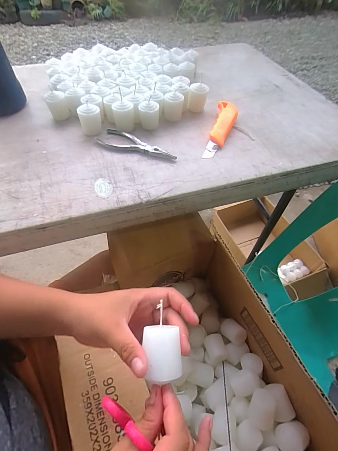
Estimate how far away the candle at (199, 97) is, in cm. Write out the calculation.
Edge pixels: (201, 82), (193, 112)
Physical span parallel to the image plane ≈ 6.4 cm
Apparent span = sqrt((201 - 193)^2 + (112 - 82)^2) = 31 px
Focal length ≈ 240 px
Distance = focal length * physical span / apparent span = 240 * 6.4 / 31 = 49.5 cm
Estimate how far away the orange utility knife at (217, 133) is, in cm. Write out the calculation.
Edge pixels: (228, 102), (211, 158)
Physical span parallel to the image plane ≈ 11.1 cm
Apparent span = sqrt((228 - 211)^2 + (158 - 102)^2) = 59 px
Distance = focal length * physical span / apparent span = 240 * 11.1 / 59 = 45.2 cm
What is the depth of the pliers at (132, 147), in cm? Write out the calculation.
Edge pixels: (95, 139), (176, 157)
Physical span parallel to the image plane ≈ 14.6 cm
Apparent span = sqrt((176 - 95)^2 + (157 - 139)^2) = 83 px
Distance = focal length * physical span / apparent span = 240 * 14.6 / 83 = 42.2 cm
